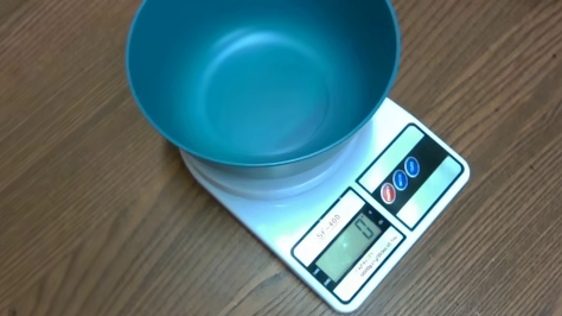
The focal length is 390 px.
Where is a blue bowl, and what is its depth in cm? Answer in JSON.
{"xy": [262, 75], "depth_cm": 29.8}
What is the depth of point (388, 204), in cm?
28.4
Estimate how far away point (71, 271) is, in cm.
30.4
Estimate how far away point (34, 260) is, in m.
0.31
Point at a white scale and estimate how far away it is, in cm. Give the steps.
Location: (340, 217)
Edge pixels: (261, 239), (391, 101)
Apparent span = √((391 − 261)² + (239 − 101)²) = 190 px
Physical span ≈ 15.0 cm
Depth = focal length × physical span ÷ apparent span = 390 × 15.0 ÷ 190 = 30.8 cm
